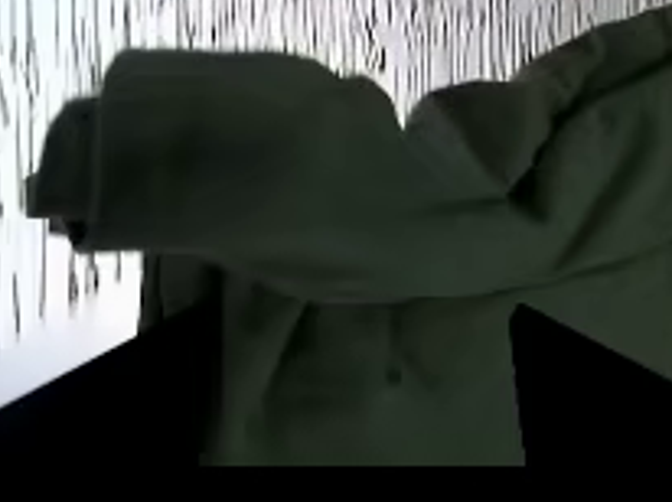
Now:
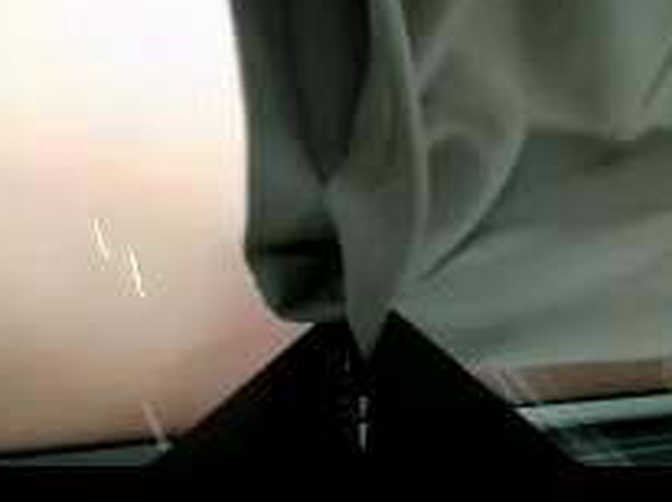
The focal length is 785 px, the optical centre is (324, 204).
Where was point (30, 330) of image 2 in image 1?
out of view
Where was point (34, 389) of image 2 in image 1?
out of view
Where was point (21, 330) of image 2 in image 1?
out of view
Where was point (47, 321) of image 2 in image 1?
out of view
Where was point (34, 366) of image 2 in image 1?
out of view
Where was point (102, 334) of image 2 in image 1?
out of view
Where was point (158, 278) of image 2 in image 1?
out of view
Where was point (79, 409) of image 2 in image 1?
out of view
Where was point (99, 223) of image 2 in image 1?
out of view
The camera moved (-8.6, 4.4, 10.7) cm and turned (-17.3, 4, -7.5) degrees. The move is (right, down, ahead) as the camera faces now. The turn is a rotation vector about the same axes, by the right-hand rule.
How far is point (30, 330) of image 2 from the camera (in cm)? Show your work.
In image 1: out of view, so can't triangulate
Estimated depth ≈ 24.7 cm
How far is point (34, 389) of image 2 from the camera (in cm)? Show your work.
In image 1: out of view, so can't triangulate
Estimated depth ≈ 25.6 cm
